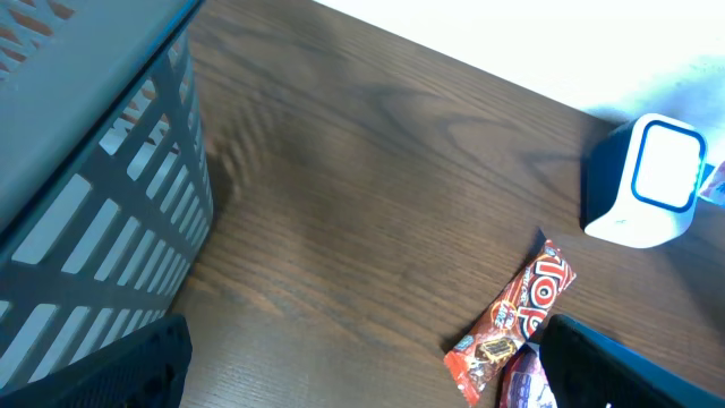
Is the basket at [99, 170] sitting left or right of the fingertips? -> Going by the photo, left.
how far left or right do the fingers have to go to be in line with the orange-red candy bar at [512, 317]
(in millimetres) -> Just about 140 millimetres to the right.
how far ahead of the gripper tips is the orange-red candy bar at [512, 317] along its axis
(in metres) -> Approximately 0.193 metres.
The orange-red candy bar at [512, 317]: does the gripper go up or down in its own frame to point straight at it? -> The gripper should go down.
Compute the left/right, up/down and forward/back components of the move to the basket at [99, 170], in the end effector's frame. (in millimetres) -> It's 91 millimetres to the left, 27 millimetres up and 48 millimetres forward.
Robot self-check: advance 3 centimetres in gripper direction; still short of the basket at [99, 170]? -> Yes.
